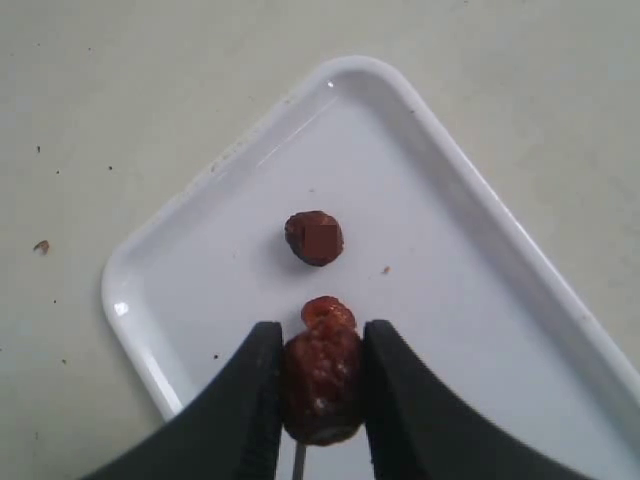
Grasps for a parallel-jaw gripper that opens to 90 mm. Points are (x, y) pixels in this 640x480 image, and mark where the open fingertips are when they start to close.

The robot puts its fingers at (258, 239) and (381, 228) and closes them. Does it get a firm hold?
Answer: Yes

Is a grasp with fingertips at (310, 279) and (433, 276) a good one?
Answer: No

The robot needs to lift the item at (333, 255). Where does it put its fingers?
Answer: [[262, 237], [377, 233]]

